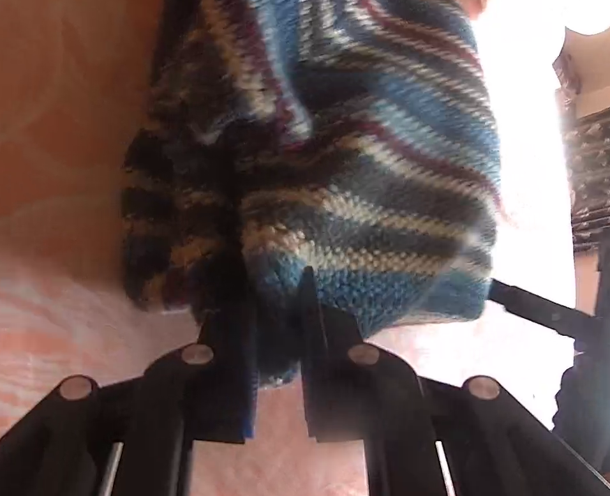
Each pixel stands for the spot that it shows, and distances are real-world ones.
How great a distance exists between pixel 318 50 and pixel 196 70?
6.2cm

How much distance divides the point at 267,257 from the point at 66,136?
0.338 ft

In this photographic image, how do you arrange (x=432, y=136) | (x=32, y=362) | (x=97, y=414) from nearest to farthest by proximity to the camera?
(x=97, y=414)
(x=32, y=362)
(x=432, y=136)

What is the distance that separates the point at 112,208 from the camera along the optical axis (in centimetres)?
15.4

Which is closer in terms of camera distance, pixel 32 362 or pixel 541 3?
pixel 32 362

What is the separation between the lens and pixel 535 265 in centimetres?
58.8

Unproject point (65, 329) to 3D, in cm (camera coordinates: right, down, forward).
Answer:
(-9.4, 3.7, 13.4)

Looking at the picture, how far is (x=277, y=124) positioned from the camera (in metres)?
0.140

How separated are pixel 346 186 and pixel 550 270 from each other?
0.717 metres

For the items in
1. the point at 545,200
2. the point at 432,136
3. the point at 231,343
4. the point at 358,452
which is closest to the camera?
the point at 231,343

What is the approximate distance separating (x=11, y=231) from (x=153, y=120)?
8.0cm

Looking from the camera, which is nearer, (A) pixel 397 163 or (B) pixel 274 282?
(B) pixel 274 282

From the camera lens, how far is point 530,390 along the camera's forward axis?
1.766 feet

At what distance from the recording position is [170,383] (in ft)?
0.239

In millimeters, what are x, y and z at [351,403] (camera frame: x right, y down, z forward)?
(10, 34, 80)

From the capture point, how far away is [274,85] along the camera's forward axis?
135 mm

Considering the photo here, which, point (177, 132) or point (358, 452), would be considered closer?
point (177, 132)

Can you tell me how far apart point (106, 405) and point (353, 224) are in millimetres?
109

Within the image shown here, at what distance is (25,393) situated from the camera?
117mm

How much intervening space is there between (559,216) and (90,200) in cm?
97.0

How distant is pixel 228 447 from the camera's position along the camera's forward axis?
0.180 metres

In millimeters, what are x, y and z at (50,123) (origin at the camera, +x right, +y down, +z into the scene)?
(-108, -49, 134)

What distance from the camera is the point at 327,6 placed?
0.167 metres
